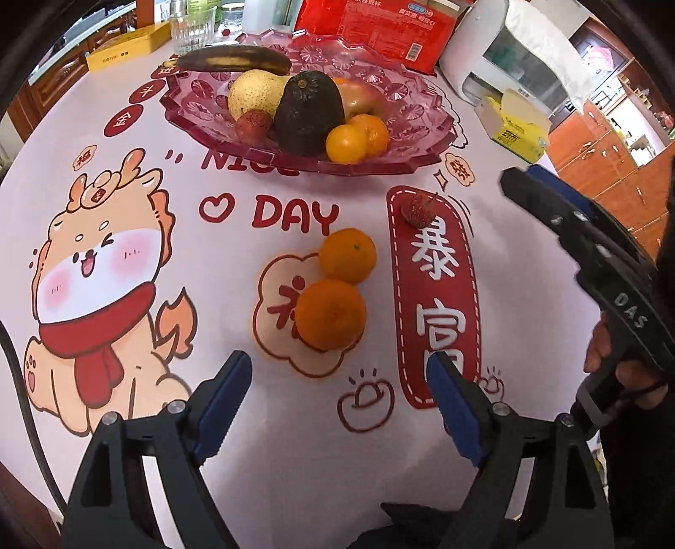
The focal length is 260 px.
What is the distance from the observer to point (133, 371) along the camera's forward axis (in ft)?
0.451

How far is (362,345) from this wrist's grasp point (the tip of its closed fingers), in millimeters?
62

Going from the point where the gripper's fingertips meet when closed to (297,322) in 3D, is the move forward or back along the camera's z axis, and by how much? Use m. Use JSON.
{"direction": "forward", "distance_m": 0.026}

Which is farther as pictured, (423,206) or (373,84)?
(373,84)

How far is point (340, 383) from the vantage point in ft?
0.578

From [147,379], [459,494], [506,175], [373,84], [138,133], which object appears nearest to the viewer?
[506,175]

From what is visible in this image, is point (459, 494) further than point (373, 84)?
No

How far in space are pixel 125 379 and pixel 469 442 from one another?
20.9cm

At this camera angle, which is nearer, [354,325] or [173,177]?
[354,325]

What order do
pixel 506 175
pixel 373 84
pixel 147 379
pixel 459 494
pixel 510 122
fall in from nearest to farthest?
pixel 506 175 → pixel 147 379 → pixel 459 494 → pixel 373 84 → pixel 510 122

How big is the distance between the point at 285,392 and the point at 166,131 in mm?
283

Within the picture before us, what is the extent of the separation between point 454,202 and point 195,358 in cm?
29.3

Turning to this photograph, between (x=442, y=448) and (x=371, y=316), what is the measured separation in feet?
0.441

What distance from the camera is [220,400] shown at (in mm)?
80

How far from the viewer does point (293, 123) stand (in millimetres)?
159

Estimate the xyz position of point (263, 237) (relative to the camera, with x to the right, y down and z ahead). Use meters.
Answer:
(-0.056, -0.038, 0.193)

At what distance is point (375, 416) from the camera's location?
17.5 centimetres

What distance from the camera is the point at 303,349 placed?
0.177m

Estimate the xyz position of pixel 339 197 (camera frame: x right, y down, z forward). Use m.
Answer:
(0.003, -0.080, 0.222)

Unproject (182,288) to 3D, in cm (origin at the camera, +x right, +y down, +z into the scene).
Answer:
(-11.2, 0.1, 16.5)

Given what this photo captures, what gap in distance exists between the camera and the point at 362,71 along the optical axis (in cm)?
24.5

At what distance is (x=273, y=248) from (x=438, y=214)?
17.1 centimetres

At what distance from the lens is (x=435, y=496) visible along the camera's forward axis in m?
0.163

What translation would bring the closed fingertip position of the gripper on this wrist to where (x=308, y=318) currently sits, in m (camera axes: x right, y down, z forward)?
(-0.016, -0.016, 0.022)

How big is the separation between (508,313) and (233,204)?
0.967ft

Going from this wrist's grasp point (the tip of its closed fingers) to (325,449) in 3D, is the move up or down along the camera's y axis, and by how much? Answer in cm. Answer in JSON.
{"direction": "down", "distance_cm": 8.1}

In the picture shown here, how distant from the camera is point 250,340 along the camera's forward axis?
16.9 cm
